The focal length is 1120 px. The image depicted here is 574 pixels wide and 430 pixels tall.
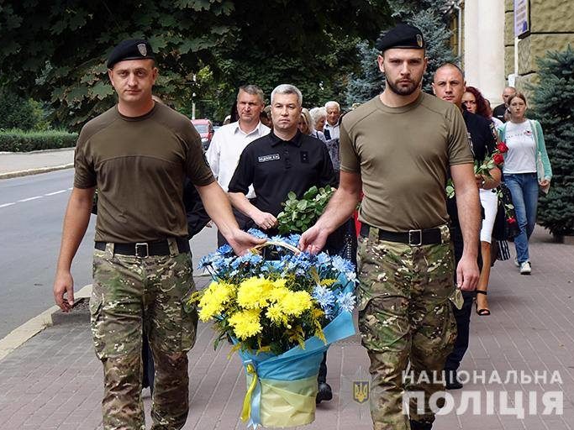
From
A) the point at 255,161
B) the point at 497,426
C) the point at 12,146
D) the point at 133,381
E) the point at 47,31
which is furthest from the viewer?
the point at 12,146

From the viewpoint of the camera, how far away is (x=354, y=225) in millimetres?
9452

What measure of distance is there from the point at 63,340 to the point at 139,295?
4128 millimetres

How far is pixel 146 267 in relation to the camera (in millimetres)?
5162

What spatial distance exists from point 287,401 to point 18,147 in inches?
2227

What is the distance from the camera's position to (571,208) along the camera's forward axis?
14946 mm

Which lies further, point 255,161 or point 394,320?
point 255,161

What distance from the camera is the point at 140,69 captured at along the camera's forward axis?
5.14m

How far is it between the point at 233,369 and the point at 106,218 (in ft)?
8.97

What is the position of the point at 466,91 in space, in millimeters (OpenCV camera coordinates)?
(1294, -896, 8092)

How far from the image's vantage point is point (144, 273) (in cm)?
515

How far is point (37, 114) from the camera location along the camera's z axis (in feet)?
235

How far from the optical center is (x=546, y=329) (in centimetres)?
898

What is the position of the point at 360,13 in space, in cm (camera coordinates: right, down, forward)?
(70, -191, 1063)

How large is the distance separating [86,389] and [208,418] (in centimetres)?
122

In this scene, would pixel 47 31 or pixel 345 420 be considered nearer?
pixel 345 420

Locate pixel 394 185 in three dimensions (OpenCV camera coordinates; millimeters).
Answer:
(493, -137, 5126)

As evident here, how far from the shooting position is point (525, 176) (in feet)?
41.5

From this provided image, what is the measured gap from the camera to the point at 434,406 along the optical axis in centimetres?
542

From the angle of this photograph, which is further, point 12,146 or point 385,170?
point 12,146

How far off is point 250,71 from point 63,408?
7.78 m

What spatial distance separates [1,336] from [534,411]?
5.18 metres

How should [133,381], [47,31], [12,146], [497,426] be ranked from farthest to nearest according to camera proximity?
[12,146], [47,31], [497,426], [133,381]
